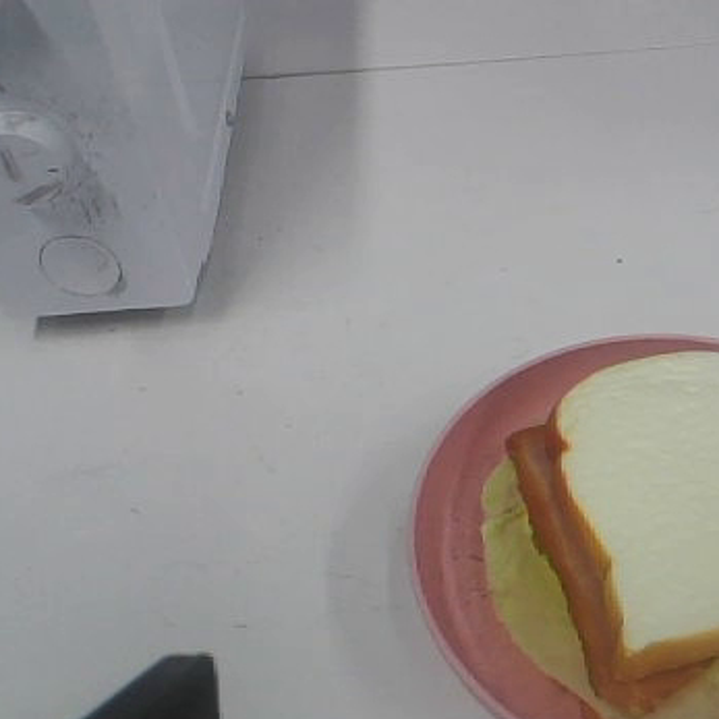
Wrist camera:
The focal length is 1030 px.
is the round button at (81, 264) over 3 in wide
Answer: Nope.
